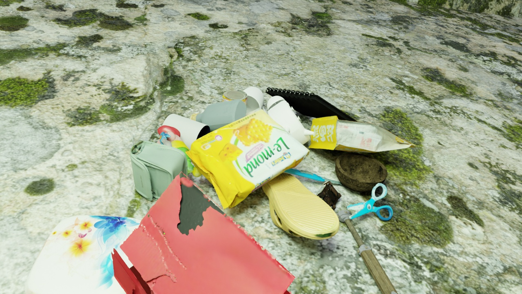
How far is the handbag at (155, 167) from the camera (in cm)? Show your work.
Edges: (151, 141), (151, 200)
Real span ~ 12.2 cm
Span in pixels = 200 - 141 = 59 px
Focal length ~ 370 px
Distance from the camera = focal length * real span / span in pixels = 370 * 12.2 / 59 = 76.5 cm
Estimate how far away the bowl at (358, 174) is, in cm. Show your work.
Edges: (335, 172), (387, 172)
Real span ~ 12.4 cm
Span in pixels = 387 - 335 = 52 px
Distance from the camera = focal length * real span / span in pixels = 370 * 12.4 / 52 = 88.2 cm
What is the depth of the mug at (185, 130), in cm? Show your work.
Edges: (171, 113), (197, 138)
Real span ~ 9.2 cm
Span in pixels = sqrt((197 - 171)**2 + (138 - 113)**2) = 36 px
Distance from the camera = focal length * real span / span in pixels = 370 * 9.2 / 36 = 94.6 cm
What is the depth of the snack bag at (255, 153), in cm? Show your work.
Edges: (221, 205), (307, 148)
Real span ~ 22.1 cm
Span in pixels = sqrt((307 - 221)**2 + (205 - 148)**2) = 103 px
Distance from the camera = focal length * real span / span in pixels = 370 * 22.1 / 103 = 79.4 cm
